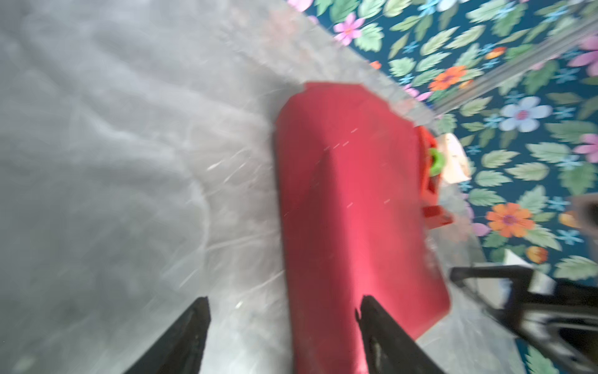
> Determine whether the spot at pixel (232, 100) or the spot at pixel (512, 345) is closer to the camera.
Should be the spot at pixel (232, 100).
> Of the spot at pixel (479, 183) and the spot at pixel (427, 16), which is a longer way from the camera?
I'd go with the spot at pixel (479, 183).
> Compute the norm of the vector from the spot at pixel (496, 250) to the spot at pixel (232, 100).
They're about 787mm apart.
